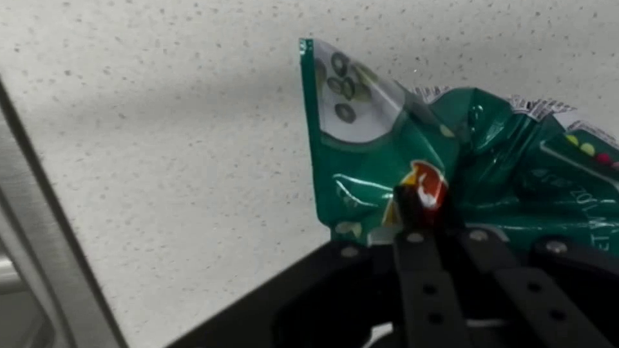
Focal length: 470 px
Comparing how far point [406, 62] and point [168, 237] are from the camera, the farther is point [168, 237].
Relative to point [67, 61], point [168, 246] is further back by 2.9 in.
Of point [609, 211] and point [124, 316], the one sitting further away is point [124, 316].
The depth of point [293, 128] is 12.3 in.
